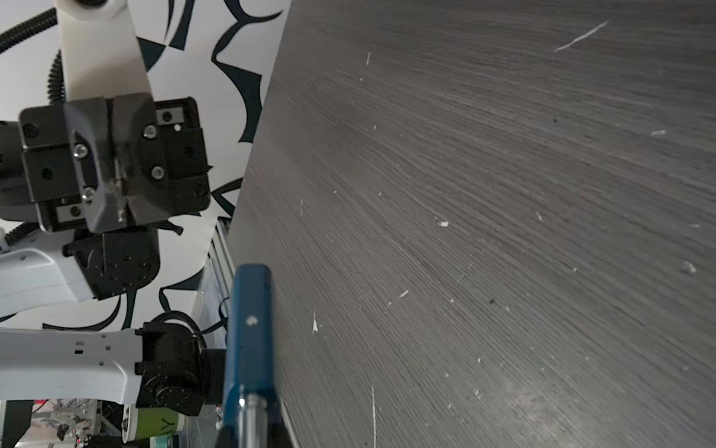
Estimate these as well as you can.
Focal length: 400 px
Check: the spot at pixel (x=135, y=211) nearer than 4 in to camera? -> Nope
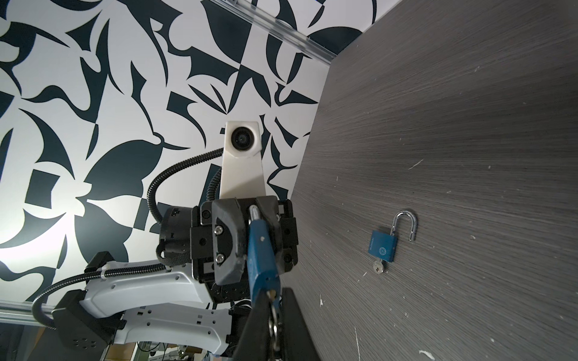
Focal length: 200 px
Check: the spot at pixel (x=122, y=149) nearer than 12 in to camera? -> Nope
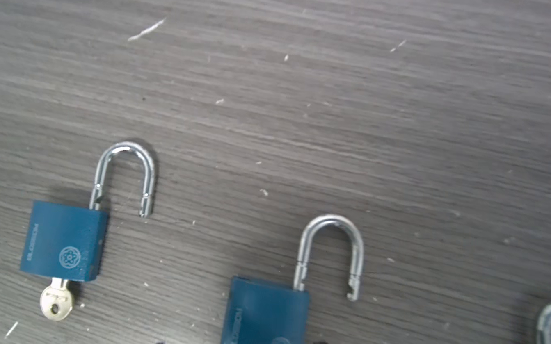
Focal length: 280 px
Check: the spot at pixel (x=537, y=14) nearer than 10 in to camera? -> Yep
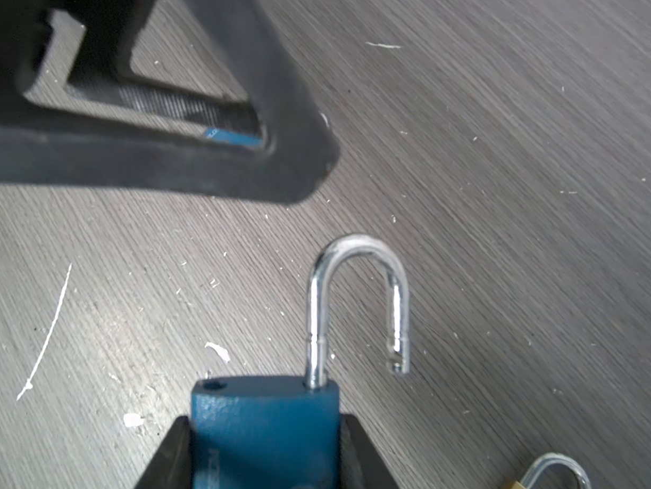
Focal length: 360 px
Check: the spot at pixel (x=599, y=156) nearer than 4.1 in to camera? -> Nope
